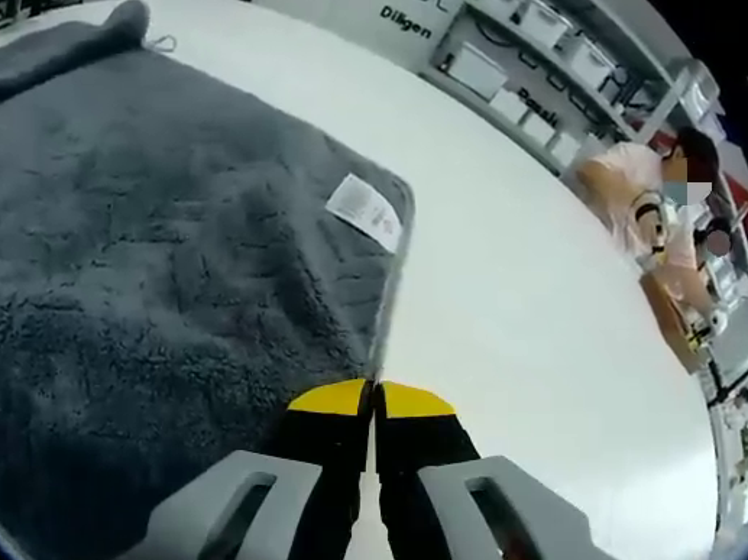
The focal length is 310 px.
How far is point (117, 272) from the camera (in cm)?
9.7
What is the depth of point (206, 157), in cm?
16.1
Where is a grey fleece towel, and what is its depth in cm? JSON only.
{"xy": [132, 275], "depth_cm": 10.0}
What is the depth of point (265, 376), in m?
0.103
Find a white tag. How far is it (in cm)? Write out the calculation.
Position in the image: (356, 203)
Opposite edges: (337, 190), (401, 232)
Size in pixels = √((401 − 337)² + (232 − 190)²) = 77 px
Physical size ≈ 4.9 cm
Distance from the camera = focal length × physical size / size in pixels = 310 × 4.9 / 77 = 19.7 cm
